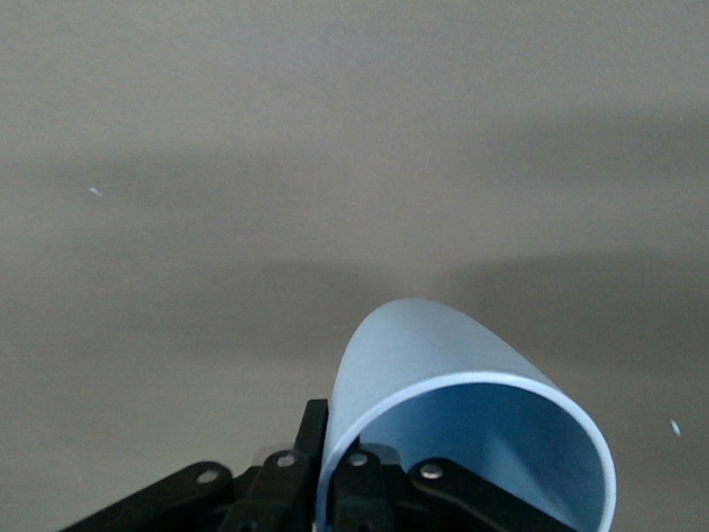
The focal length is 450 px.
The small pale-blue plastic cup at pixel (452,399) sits 9 inches from the camera.
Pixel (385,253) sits 11 inches from the camera.
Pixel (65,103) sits 11 inches from the camera.
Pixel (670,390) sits 11 inches from the camera.
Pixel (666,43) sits 8 inches from the camera.
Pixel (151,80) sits 10 inches from the camera.
